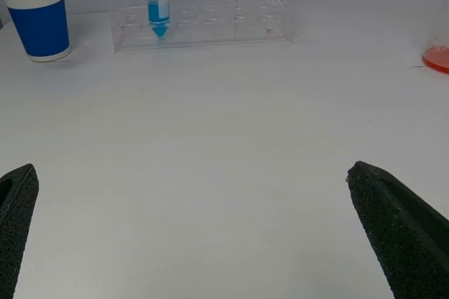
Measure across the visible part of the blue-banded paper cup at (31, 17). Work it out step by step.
True span ≈ 6.8 cm
Endpoints: (11, 20), (66, 14)
Apparent span = √((66 − 11)² + (20 − 14)²) = 55 px
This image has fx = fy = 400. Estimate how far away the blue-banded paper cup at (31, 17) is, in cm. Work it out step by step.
Distance from the camera = focal length × true span / apparent span = 400 × 6.8 / 55 = 49.5 cm
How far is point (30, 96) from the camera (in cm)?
44.7
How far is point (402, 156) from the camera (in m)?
0.321
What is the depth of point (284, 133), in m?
0.357
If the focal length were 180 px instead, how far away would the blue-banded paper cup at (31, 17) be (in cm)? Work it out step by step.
Distance from the camera = focal length × true span / apparent span = 180 × 6.8 / 55 = 22.3 cm
